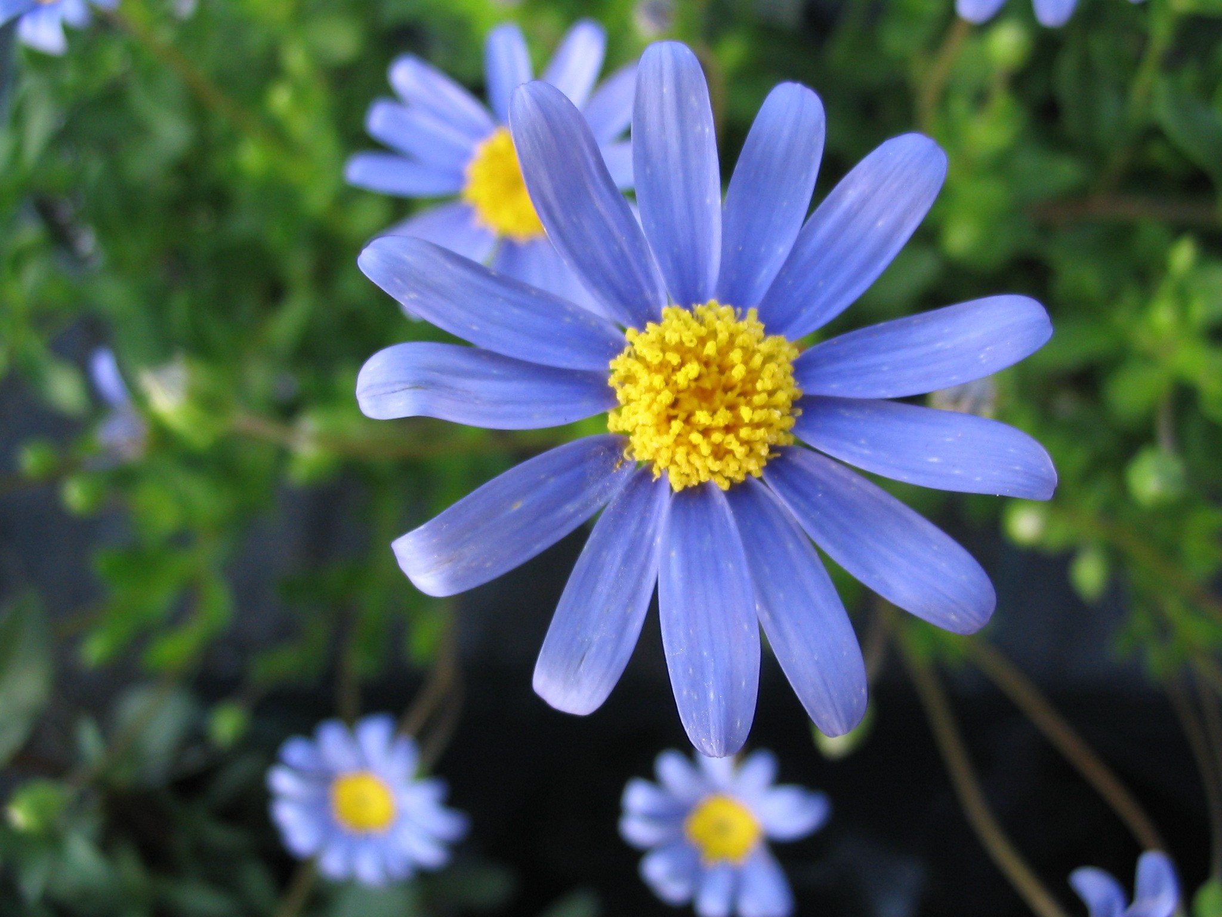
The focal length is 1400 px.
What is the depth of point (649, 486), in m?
0.073
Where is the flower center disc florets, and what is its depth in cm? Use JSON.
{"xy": [705, 394], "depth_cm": 7.1}
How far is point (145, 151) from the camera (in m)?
0.102
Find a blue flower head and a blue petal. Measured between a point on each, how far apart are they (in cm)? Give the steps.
Blue flower head: at (709, 403), depth ≈ 7.1 cm
Blue petal: at (709, 621), depth ≈ 6.8 cm
Difference in the image plane ≈ 1.1 cm
Depth difference = 7.1 - 6.8 = 0.3 cm
Straight-line distance = √(difference in the image plane² + depth difference²) = √(1.1² + 0.3²) = 1.1 cm
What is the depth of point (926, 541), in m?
0.067
